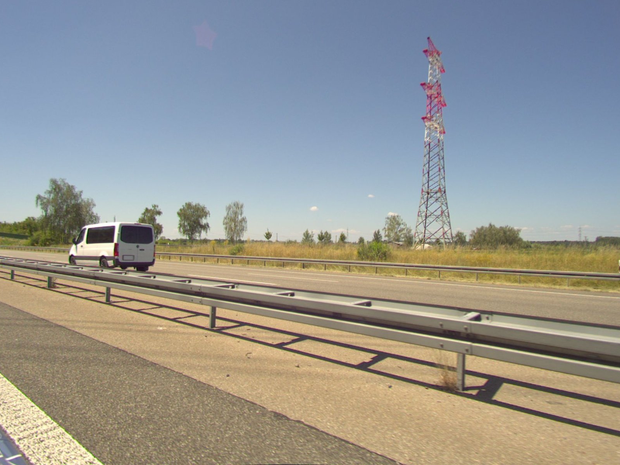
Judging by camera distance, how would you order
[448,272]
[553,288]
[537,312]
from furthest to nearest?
[448,272]
[553,288]
[537,312]

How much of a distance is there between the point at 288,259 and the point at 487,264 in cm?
1332

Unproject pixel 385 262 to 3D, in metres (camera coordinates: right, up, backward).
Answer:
(5.16, -2.00, -26.94)

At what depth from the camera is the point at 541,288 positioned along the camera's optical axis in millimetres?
18151

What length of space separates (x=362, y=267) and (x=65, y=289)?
17382mm

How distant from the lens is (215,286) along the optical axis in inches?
542

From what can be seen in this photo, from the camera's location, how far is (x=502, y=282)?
21.9m

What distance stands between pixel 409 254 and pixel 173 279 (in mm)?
18118

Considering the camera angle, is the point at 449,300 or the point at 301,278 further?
the point at 301,278

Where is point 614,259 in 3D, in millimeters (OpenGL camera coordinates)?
(15954, -1370, -21229)

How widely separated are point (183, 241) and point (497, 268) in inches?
702

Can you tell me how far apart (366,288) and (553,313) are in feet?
19.7

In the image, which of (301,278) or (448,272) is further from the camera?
(448,272)

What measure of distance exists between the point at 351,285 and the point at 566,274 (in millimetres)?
10365

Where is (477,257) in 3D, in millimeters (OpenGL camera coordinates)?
(10674, -1562, -25389)

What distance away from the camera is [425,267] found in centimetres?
2250

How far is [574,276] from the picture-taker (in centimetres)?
1825

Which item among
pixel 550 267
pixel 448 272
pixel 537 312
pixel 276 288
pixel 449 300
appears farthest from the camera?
pixel 448 272

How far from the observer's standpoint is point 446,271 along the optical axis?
858 inches

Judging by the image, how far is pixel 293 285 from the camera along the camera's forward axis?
14.9 m

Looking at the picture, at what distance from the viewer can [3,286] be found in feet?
38.3

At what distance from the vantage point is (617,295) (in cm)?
1566

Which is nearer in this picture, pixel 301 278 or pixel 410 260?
pixel 301 278
